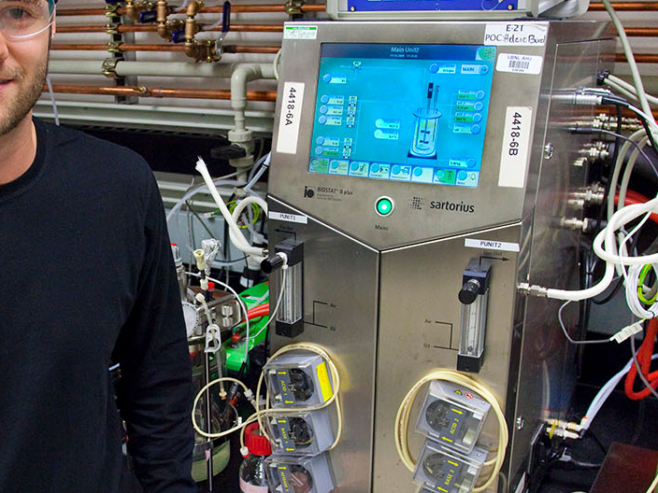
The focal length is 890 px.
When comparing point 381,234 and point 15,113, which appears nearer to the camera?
point 15,113

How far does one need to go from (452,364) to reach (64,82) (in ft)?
5.70

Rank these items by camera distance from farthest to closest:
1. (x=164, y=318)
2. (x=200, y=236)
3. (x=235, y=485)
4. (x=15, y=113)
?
(x=200, y=236), (x=235, y=485), (x=164, y=318), (x=15, y=113)

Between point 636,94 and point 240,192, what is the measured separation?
0.81 meters

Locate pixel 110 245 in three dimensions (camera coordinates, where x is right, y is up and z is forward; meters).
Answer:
(-0.29, 0.00, 1.16)

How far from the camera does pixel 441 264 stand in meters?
1.31

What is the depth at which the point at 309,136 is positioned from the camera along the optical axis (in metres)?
1.35

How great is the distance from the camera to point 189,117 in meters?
2.50

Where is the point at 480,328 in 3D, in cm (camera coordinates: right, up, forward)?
(21, -12, 130)

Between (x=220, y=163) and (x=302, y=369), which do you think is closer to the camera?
(x=302, y=369)

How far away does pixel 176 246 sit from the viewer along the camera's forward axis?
2461 mm

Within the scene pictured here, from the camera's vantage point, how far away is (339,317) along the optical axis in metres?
1.40

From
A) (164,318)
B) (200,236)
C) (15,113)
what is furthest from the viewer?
(200,236)

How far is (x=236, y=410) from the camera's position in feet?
5.73

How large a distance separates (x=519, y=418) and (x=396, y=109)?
1.62 ft

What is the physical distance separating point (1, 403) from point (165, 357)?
31 centimetres

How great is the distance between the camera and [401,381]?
4.54 ft

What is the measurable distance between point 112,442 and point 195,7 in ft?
4.42

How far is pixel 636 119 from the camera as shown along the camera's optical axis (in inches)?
71.2

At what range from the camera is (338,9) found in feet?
4.55

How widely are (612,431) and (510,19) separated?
38.2 inches

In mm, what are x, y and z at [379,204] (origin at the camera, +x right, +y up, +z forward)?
(68, 58, 1318)
